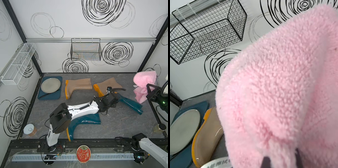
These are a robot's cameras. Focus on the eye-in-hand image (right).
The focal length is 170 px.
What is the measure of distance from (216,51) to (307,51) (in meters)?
0.802

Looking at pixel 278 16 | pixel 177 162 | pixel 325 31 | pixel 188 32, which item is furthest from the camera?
pixel 177 162

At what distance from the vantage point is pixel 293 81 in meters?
0.089

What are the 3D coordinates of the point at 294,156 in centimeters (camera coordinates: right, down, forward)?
(1.9, 2.9, 7.6)

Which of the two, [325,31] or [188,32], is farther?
[188,32]

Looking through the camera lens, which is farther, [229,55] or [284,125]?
[229,55]

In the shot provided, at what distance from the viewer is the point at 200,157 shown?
689 millimetres

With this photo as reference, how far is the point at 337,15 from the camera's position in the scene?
11.0cm

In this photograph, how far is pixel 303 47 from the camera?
9.6 cm

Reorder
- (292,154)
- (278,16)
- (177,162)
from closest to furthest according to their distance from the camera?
(292,154), (278,16), (177,162)

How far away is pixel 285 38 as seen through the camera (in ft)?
0.330

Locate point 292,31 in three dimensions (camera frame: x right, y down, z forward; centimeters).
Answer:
(2.5, -3.2, 10.3)

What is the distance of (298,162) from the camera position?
0.076 m

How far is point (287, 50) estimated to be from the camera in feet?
0.315

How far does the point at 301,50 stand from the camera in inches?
3.77

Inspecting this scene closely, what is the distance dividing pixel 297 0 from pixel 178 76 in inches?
29.89

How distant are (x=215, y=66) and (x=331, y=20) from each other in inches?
33.87

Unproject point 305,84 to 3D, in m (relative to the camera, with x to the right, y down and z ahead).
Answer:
(0.029, 0.000, 0.090)

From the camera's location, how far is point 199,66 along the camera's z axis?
94.1cm

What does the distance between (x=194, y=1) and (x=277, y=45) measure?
0.630 meters

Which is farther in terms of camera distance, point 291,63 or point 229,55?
point 229,55

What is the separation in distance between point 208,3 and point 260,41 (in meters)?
0.595

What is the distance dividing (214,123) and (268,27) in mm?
447
